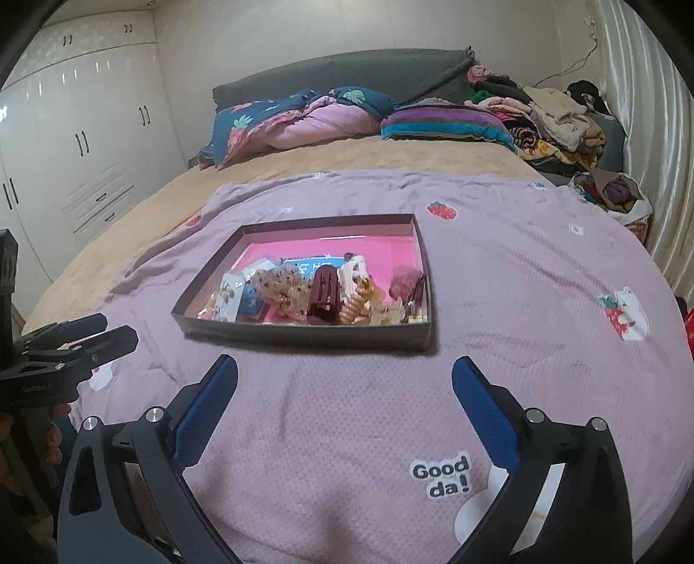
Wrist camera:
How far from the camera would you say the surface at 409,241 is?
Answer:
40.3cm.
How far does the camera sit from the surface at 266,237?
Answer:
45.6cm.
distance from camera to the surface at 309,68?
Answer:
157.1cm.
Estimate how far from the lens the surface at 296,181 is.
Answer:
67.6cm.
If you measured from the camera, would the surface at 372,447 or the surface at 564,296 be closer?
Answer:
The surface at 372,447.
